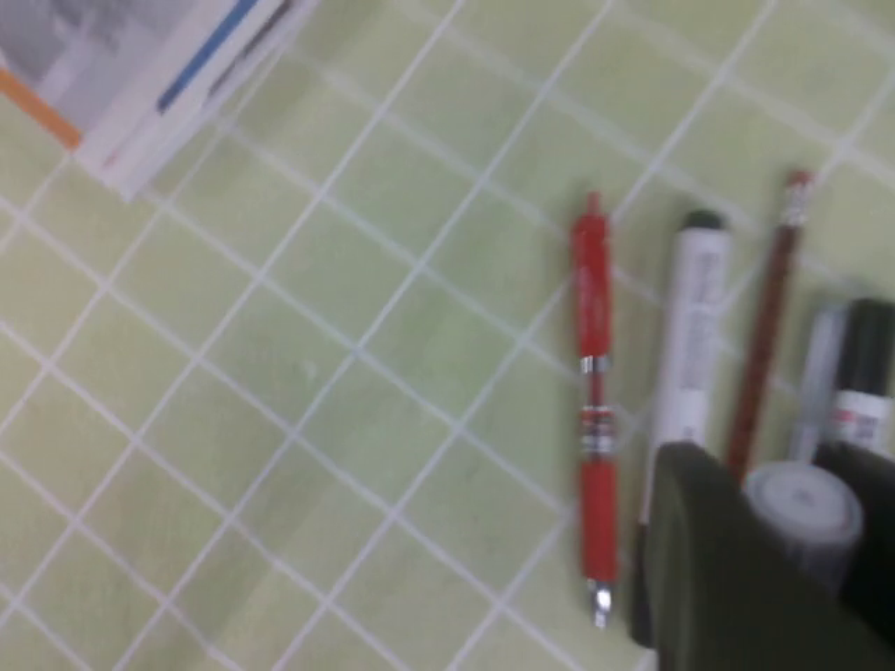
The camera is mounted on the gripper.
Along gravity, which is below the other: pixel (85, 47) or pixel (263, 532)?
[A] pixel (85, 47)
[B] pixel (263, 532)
B
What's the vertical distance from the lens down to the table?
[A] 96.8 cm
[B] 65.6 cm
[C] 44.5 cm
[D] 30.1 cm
D
